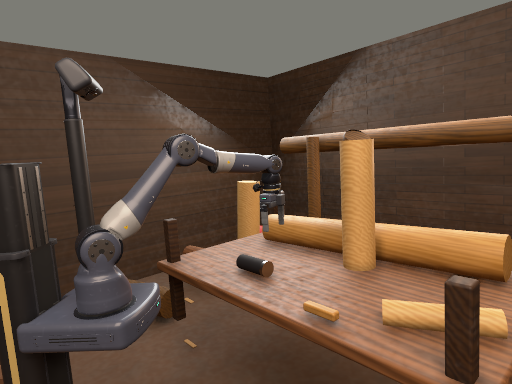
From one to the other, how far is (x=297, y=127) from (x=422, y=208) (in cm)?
177.2

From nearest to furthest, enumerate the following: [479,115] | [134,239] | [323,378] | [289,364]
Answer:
[323,378], [289,364], [479,115], [134,239]

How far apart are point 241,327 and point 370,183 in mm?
1429

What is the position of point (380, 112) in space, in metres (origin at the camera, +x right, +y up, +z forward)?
(1.262, 0.806, 3.408)

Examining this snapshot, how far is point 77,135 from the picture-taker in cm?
104.3

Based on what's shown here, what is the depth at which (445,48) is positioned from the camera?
2902 millimetres

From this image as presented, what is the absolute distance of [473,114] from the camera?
9.216 feet

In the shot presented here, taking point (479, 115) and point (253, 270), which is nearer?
point (253, 270)

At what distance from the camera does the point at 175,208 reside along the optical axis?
12.086 ft

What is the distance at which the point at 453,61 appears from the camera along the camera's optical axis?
2.87 m

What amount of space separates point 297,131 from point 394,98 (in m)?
1.28

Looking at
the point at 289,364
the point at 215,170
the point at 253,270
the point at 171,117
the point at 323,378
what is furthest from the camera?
the point at 171,117

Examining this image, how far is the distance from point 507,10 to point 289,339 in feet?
9.54

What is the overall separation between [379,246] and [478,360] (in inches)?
32.69

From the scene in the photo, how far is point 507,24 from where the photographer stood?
2570mm

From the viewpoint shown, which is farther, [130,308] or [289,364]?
[289,364]

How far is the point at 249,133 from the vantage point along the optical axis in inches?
171.15

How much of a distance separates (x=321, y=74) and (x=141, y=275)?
2.97 meters

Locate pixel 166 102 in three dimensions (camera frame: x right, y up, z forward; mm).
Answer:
(-949, 949, 3567)

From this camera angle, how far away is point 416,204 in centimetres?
325.4

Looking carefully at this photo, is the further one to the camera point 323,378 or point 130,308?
point 323,378

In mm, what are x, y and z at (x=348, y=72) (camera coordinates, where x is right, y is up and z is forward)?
(996, 1286, 3619)

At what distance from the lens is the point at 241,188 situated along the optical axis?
9.578 feet
